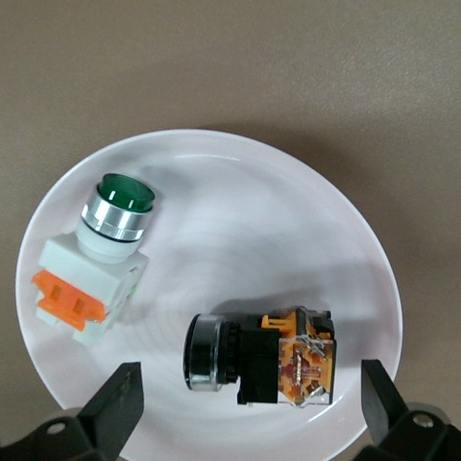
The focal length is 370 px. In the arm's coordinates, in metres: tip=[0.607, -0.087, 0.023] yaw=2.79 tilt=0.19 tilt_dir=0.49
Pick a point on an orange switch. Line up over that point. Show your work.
Orange switch: at (259, 360)
Where the gripper would land: (251, 365)
Offset right in the picture ≈ 0.003 m
Offset up in the picture ≈ 0.002 m
Picture right, in the arm's axes = (cos(yaw), sin(yaw)) = (cos(2.79), sin(2.79)) = (-0.939, 0.344)
Picture up, in the arm's axes = (-sin(yaw), cos(yaw)) = (-0.344, -0.939)
Move = offset right × picture right + offset up × picture up = 0.003 × (-0.939, 0.344) + 0.002 × (-0.344, -0.939) = (-0.004, -0.001) m
Goal = tip + move = (0.607, -0.087) + (-0.004, -0.001) = (0.603, -0.088) m
Distance to move = √((-0.004)² + (-0.001)²) = 0.004 m
Lined up before moving (within 0.02 m)? 0.004 < 0.02, so yes
